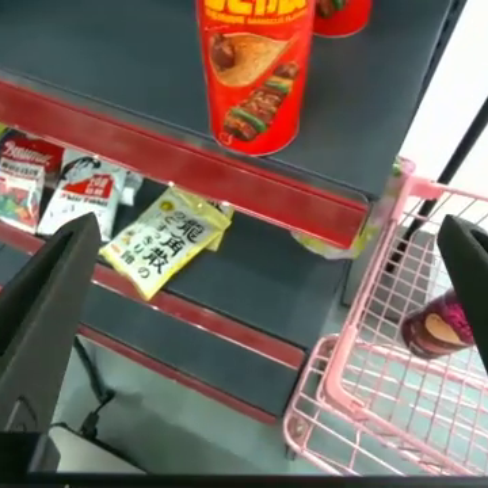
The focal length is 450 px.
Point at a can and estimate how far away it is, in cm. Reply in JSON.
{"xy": [254, 31], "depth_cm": 22.7}
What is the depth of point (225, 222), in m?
0.766
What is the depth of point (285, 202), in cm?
33.2
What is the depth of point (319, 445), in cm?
106.8
